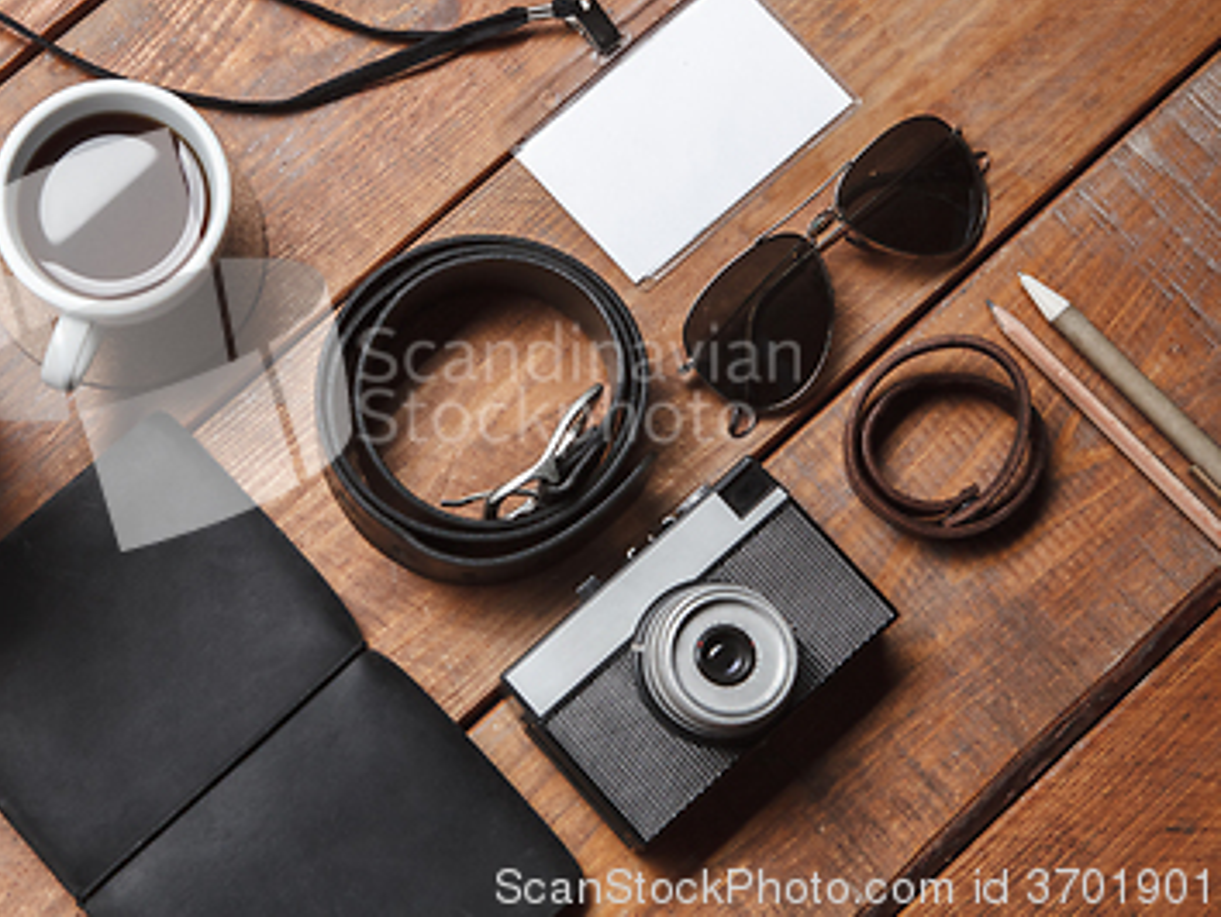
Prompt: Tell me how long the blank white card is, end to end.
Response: 9.1 centimeters

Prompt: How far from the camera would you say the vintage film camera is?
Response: 58.5 centimeters

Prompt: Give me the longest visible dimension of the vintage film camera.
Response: 10.5 centimeters

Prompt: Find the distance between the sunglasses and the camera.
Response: 63.7 centimeters

